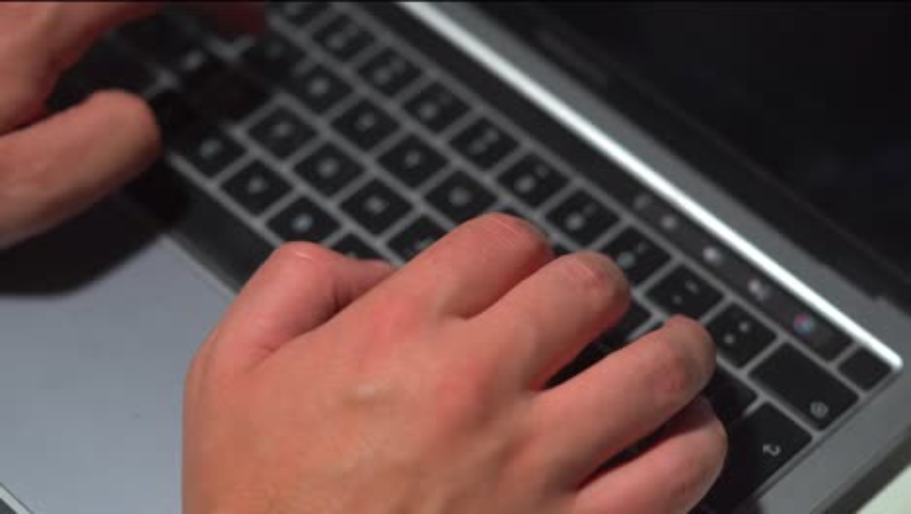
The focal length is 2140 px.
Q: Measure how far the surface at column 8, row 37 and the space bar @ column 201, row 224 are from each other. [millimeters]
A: About 86 mm
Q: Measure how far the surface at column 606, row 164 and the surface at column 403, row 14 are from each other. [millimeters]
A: About 93 mm
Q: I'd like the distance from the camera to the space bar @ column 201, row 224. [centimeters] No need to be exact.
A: About 70 cm
